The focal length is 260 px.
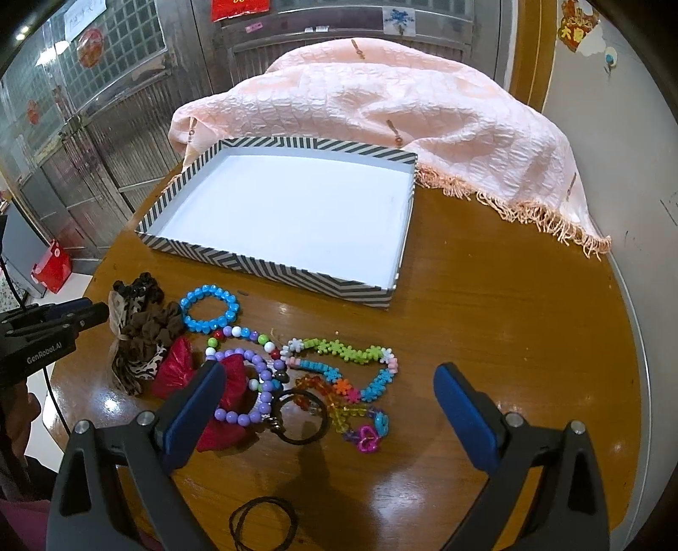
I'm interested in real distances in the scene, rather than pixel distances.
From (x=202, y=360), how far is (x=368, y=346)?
0.150 meters

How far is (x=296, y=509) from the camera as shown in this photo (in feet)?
0.464

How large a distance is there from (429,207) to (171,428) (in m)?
0.336

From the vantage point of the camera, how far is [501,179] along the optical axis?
28.6cm

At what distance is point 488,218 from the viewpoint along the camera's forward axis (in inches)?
11.41

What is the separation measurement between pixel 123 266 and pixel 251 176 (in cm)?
23.5

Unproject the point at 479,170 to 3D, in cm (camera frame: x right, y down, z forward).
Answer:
(22.5, -17.6, 30.8)

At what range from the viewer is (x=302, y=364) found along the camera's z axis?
197 millimetres

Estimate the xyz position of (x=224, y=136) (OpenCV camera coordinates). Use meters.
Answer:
(-0.191, -0.283, 0.391)

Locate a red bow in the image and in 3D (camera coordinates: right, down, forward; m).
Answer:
[178,369], at (-0.130, 0.069, 0.191)

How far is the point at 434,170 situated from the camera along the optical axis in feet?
1.099

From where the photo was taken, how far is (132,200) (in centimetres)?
97.4

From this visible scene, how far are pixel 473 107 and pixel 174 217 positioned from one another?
17.92 inches

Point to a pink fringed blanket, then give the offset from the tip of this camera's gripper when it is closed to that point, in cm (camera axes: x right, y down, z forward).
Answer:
(382, 106), offset (8.3, -32.1, 19.5)

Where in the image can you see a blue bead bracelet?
(210, 314)

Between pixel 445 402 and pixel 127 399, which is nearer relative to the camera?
pixel 445 402

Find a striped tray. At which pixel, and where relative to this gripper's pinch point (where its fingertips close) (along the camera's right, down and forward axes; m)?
(271, 265), offset (-0.050, -0.057, 0.092)

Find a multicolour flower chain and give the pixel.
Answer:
(352, 367)

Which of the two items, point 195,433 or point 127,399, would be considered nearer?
point 195,433

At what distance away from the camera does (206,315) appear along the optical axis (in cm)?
23.7

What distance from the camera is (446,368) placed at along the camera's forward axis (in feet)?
0.320

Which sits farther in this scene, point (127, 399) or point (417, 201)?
point (417, 201)

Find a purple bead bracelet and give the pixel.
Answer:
(254, 388)
